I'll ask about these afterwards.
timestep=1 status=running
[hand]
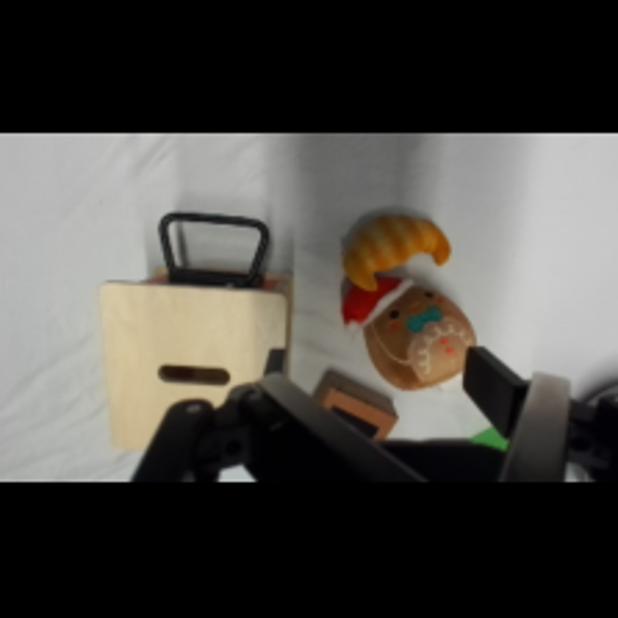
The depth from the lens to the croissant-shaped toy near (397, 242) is 33.2 cm.
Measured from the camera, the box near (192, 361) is 29.0 cm away.
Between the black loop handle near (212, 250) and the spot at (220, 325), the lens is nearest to the spot at (220, 325).
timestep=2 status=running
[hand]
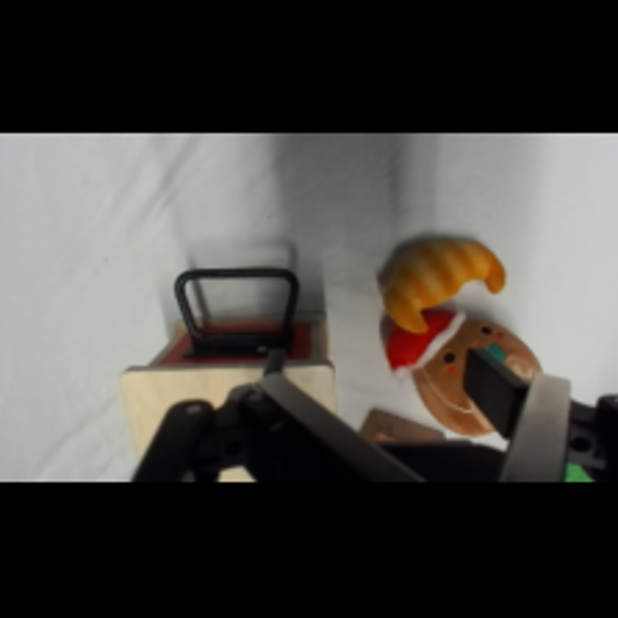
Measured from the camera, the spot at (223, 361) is 26.4 cm away.
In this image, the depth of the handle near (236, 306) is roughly 33.5 cm.
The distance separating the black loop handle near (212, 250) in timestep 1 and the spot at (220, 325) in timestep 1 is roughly 12.4 cm.
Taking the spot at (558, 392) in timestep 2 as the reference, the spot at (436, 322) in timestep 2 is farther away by 19.7 cm.
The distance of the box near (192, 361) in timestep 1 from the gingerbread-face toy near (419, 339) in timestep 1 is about 21.1 cm.
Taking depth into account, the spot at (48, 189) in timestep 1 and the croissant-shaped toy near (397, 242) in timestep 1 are 36.9 cm apart.
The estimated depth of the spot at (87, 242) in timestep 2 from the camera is 31.5 cm.
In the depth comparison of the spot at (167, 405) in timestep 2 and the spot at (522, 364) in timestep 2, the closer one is the spot at (167, 405) in timestep 2.
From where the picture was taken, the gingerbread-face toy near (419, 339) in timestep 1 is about 32.2 cm away.
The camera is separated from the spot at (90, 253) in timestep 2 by 31.8 cm.
